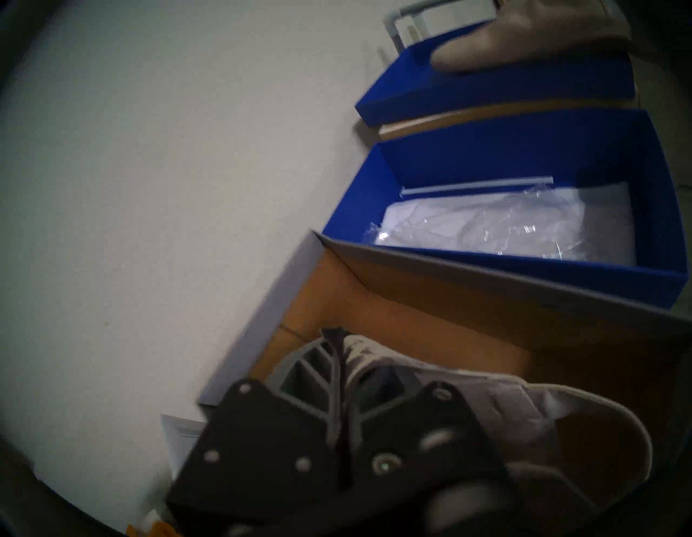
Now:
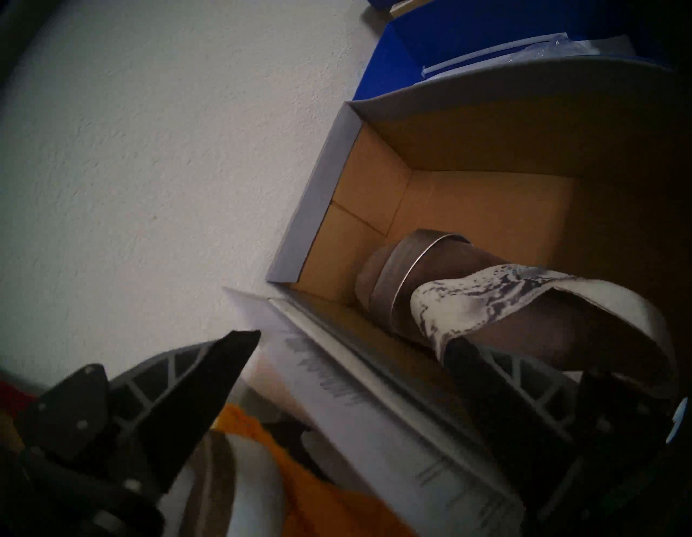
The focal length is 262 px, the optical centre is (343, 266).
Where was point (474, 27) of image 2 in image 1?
[461, 160]
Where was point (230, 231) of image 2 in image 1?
[177, 342]
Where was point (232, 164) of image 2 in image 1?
[190, 275]
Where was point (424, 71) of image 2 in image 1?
[403, 191]
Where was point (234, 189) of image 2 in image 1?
[189, 300]
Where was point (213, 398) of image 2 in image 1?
on the gripper
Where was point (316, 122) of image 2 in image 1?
[289, 234]
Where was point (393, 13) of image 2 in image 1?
[382, 136]
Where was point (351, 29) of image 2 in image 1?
[341, 141]
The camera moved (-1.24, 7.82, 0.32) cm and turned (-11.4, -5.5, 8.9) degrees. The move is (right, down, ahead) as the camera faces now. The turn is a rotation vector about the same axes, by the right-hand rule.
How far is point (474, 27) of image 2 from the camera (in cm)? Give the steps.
Match in image 1: (461, 160)
Lens distortion: too large to triangulate
Estimated depth ≈ 25.2 cm
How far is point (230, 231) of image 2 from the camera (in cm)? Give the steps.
Match in image 1: (177, 342)
Lens distortion: too large to triangulate
Estimated depth ≈ 25.2 cm
